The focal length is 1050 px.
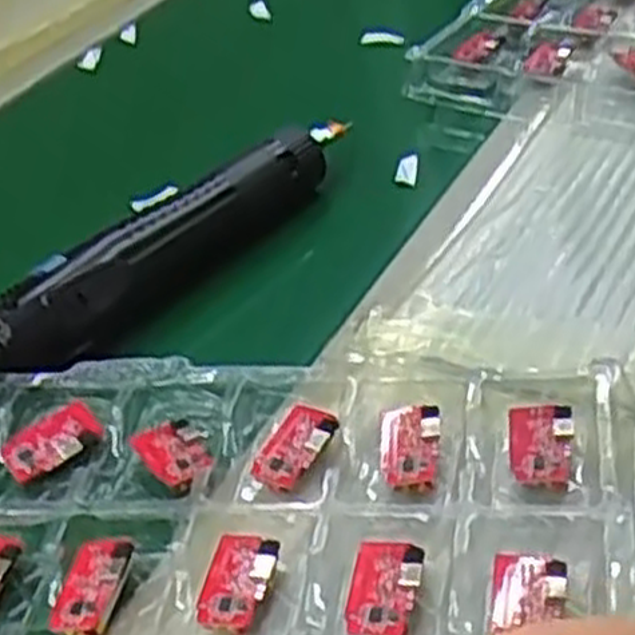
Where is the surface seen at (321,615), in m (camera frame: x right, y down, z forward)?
(0.001, 0.091, 0.317)

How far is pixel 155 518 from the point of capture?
36.0cm

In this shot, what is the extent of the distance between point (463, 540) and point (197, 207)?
22.8 centimetres

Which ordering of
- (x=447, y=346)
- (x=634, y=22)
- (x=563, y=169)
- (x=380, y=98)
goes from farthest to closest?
(x=380, y=98)
(x=634, y=22)
(x=563, y=169)
(x=447, y=346)

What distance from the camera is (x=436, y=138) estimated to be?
62.5 centimetres

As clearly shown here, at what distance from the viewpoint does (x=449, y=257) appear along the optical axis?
1.563 ft

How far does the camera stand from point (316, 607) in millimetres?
319

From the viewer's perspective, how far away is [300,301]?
540 mm

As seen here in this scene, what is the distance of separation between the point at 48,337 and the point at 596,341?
0.220 m

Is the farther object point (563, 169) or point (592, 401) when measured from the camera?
point (563, 169)

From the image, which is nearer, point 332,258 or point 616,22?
point 332,258

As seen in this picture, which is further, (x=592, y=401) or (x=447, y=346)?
(x=447, y=346)

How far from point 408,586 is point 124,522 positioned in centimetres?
10.5

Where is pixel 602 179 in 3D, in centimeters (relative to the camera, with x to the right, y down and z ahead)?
(14.2, -6.9, 52.2)

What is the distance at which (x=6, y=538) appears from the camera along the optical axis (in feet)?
1.183

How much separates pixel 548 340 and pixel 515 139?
0.636 ft

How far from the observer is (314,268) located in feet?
1.769

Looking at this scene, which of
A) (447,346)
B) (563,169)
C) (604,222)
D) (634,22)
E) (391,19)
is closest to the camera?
(447,346)

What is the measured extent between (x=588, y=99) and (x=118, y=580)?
0.365 metres

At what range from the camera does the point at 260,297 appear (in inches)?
21.10

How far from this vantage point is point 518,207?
1.628 ft

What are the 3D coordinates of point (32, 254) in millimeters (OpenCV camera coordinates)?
(-186, -41, 704)

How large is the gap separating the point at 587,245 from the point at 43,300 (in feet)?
0.769
